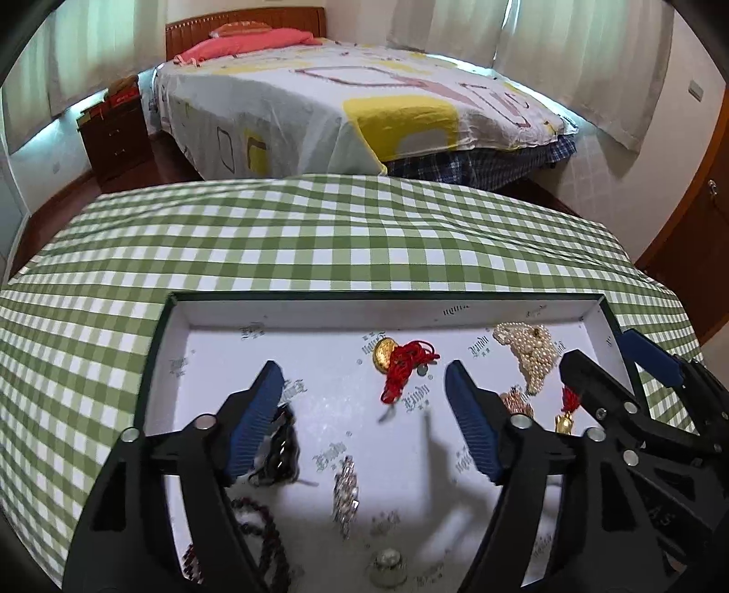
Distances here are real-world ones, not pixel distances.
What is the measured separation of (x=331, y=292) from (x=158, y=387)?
0.115 meters

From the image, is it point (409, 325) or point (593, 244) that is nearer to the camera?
point (409, 325)

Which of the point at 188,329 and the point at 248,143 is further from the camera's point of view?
the point at 248,143

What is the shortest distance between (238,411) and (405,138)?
0.371 metres

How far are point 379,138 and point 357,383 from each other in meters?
0.286

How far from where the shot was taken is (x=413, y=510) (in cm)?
11.4

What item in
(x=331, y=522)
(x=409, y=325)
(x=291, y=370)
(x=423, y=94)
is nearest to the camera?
(x=331, y=522)

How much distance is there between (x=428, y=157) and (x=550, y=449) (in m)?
0.417

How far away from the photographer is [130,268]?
18.4cm

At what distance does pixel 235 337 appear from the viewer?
0.533 feet

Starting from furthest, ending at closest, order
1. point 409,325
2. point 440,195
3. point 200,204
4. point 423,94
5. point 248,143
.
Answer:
point 248,143 > point 423,94 > point 440,195 > point 200,204 > point 409,325

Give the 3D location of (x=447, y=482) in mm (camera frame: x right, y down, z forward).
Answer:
(45, 103, 124)

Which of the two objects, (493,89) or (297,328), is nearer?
(297,328)

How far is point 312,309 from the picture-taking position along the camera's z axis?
0.521ft

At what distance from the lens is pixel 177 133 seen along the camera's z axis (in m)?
0.905

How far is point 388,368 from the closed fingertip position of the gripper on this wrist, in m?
0.031

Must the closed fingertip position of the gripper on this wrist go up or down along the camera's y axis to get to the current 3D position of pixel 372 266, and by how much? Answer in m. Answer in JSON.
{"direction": "up", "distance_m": 0.056}

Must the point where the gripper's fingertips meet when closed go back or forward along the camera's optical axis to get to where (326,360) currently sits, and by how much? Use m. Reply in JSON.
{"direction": "forward", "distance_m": 0.032}

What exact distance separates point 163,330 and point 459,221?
28.8cm

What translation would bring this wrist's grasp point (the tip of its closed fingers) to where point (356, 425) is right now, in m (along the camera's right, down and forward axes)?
(-0.004, 0.037, 0.011)

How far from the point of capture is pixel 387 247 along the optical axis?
216 millimetres

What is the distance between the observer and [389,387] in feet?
0.496

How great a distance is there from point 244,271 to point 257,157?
0.352 meters

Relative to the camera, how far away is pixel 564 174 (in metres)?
1.161

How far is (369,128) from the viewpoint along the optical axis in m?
0.290

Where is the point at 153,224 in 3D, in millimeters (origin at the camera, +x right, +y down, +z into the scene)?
(-209, -69, 213)

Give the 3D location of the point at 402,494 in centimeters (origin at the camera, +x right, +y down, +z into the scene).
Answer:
(2.0, 10.5, 12.0)
